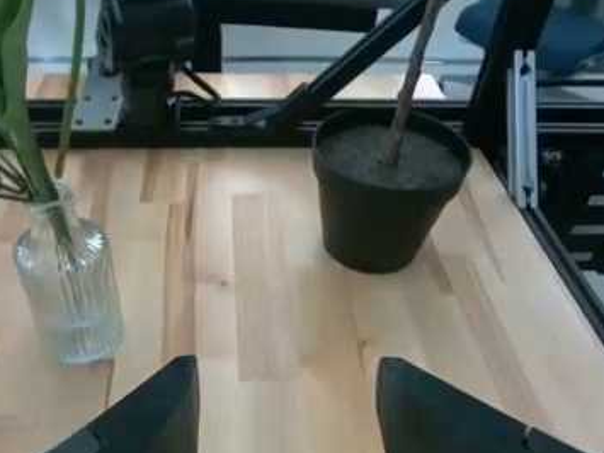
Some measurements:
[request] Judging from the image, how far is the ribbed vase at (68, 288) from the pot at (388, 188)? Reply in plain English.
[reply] Around 9.1 inches.
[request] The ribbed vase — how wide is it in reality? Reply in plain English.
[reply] 2.2 inches wide.
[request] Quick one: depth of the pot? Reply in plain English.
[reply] The camera is 15.5 inches from the pot.
